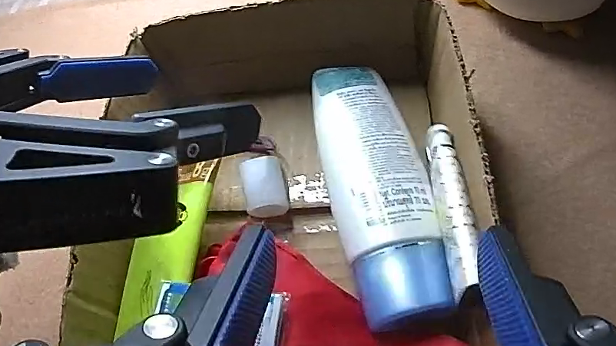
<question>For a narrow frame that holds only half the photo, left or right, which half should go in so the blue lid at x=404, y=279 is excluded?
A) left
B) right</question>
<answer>A)</answer>
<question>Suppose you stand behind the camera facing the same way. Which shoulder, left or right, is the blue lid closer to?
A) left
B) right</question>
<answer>B)</answer>
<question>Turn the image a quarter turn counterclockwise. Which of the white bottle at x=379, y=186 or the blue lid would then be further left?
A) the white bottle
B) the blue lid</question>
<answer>A)</answer>
